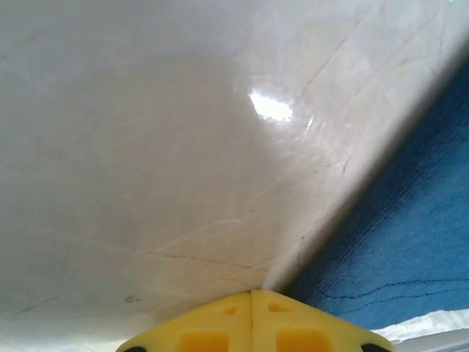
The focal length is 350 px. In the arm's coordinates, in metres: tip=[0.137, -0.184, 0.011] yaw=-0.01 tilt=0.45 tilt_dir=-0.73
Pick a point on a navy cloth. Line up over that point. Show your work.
Navy cloth: at (438, 237)
Spot straight below the gripper: (251, 307)
Error right in the picture ≈ 0.054 m
Error up in the picture ≈ 0.012 m
Picture right, in the arm's axes = (cos(yaw), sin(yaw)) = (cos(-0.01), sin(-0.01)) = (1.000, -0.010)
Picture up, in the arm's axes = (-sin(yaw), cos(yaw)) = (0.010, 1.000)
Move = error right · picture right + error up · picture up = 0.054 · (1.000, -0.010) + 0.012 · (0.010, 1.000) = (0.054, 0.011) m
Goal = tip + move = (0.137, -0.184) + (0.054, 0.011) = (0.191, -0.173) m
Distance to move = √(0.054² + 0.011²) = 0.055 m
Lined up to begin with (within 0.02 m)? 0.055 ≥ 0.02, so no
